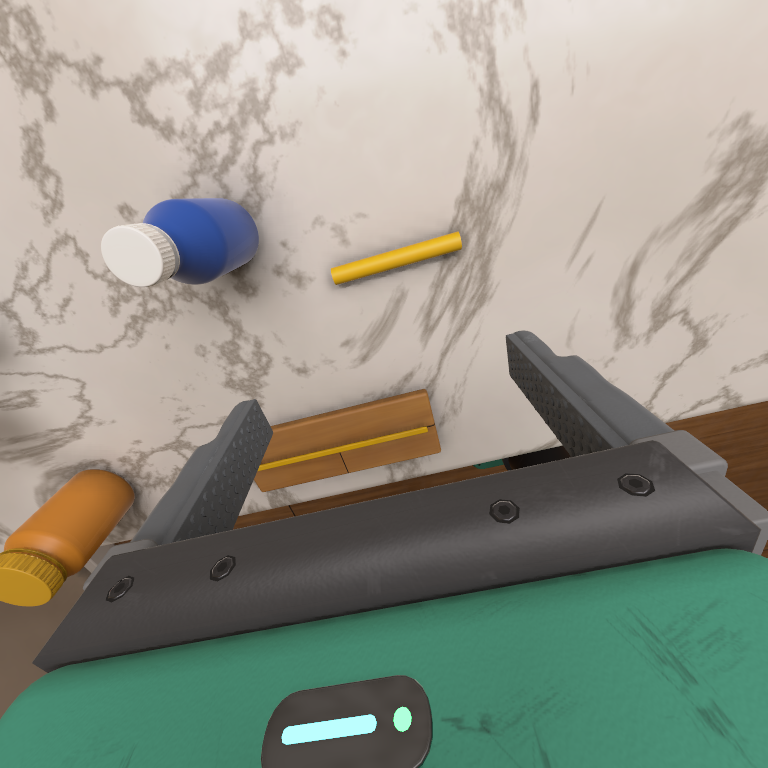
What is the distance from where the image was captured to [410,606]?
1.91 inches

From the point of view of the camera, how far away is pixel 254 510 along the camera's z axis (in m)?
0.482

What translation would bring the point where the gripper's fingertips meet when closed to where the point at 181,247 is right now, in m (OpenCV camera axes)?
(-0.123, -0.085, 0.058)

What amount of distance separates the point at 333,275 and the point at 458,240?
0.116 metres

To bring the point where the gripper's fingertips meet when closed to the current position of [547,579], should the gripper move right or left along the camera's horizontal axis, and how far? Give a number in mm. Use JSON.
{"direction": "right", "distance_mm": 24}

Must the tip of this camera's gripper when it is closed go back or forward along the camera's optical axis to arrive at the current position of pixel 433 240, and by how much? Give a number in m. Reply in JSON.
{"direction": "forward", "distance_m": 0.154}

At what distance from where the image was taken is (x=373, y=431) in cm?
40.3

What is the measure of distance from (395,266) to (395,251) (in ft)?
0.042

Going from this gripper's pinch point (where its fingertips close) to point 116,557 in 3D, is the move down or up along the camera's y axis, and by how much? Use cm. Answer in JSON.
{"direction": "down", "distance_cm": 3.5}

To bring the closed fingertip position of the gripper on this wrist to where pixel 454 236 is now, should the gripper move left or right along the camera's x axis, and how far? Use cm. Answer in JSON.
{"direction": "right", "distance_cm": 6.3}

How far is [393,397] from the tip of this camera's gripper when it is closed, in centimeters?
23.9

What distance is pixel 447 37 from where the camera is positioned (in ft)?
0.824

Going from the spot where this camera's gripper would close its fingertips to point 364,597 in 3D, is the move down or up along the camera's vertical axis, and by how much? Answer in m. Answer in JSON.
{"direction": "down", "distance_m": 0.030}

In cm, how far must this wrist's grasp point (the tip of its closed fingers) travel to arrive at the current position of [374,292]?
20.8

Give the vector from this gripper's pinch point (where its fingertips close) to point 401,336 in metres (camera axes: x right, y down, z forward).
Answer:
(0.019, -0.051, 0.209)

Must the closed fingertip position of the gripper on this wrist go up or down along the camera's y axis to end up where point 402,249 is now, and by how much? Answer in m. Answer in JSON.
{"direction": "up", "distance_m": 0.122}

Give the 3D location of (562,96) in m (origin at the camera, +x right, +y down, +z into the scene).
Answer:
(0.140, -0.226, 0.269)

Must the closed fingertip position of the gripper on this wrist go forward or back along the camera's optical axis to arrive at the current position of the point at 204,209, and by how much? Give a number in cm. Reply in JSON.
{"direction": "forward", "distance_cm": 7.8}

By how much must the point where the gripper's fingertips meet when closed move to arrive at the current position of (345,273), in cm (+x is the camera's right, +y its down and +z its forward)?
(-3.4, -10.2, 16.2)
